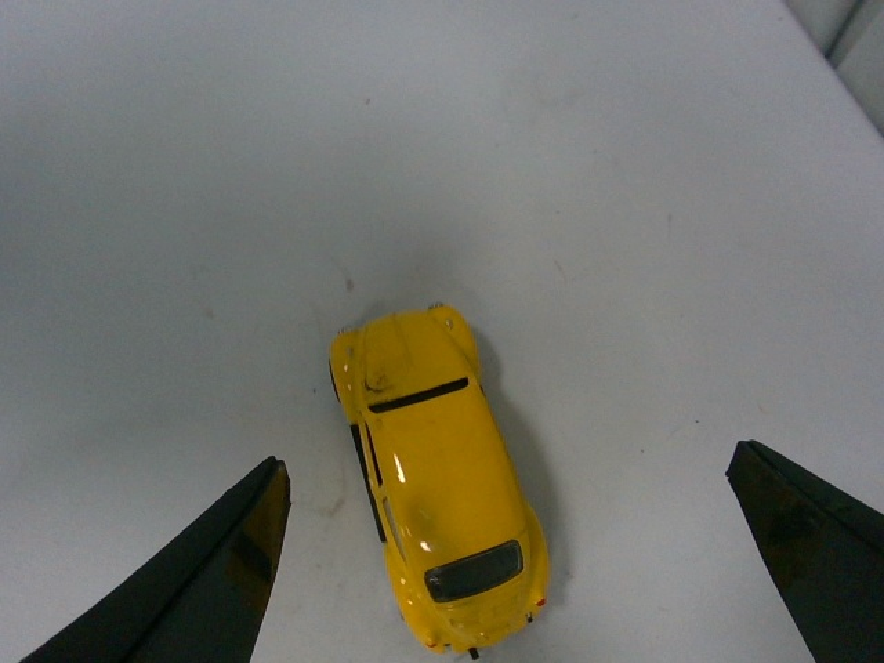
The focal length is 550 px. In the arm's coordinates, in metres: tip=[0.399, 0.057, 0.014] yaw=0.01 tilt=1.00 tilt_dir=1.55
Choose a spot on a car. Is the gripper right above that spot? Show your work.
Car: pixel (459, 525)
Where the gripper would land: (457, 515)
Gap right in the picture ≈ 0.000 m
Gap up in the picture ≈ -0.003 m
Picture right, in the arm's axes = (cos(yaw), sin(yaw)) = (cos(0.01), sin(0.01)) = (1.000, 0.010)
Picture up, in the arm's axes = (-sin(yaw), cos(yaw)) = (-0.010, 1.000)
Move = gap right × picture right + gap up × picture up = 0.000 × (1.000, 0.010) + (-0.003) × (-0.010, 1.000) = (0.000, -0.003) m
Goal = tip + move = (0.399, 0.057) + (0.000, -0.003) = (0.399, 0.054) m
Distance to move = √(0.000² + (-0.003)²) = 0.003 m
Lined up (within 0.02 m)? 0.003 < 0.02, so yes
